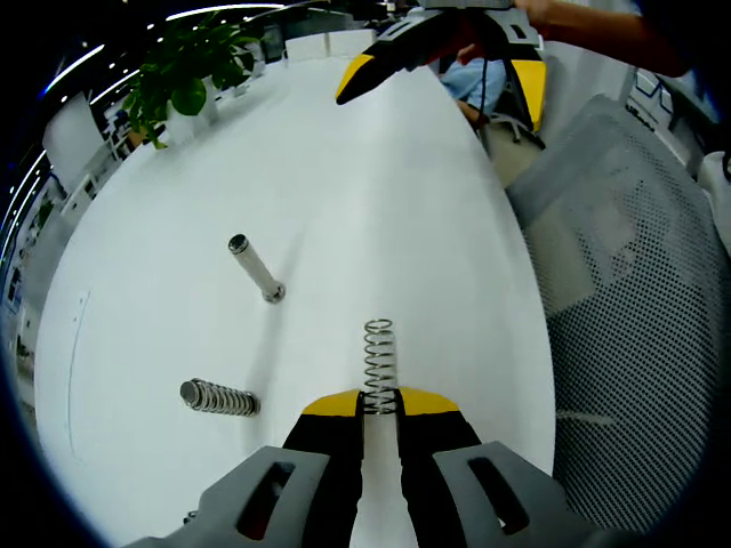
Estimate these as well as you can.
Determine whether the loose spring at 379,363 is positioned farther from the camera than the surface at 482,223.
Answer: no
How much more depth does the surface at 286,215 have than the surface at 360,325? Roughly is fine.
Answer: about 5 cm
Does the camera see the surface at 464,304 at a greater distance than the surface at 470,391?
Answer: yes
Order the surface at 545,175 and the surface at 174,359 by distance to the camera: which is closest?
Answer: the surface at 174,359
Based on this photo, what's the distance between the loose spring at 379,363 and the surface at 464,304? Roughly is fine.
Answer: about 7 cm
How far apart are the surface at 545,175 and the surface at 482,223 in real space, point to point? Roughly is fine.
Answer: about 9 cm
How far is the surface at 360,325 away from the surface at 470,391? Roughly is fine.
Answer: about 8 cm
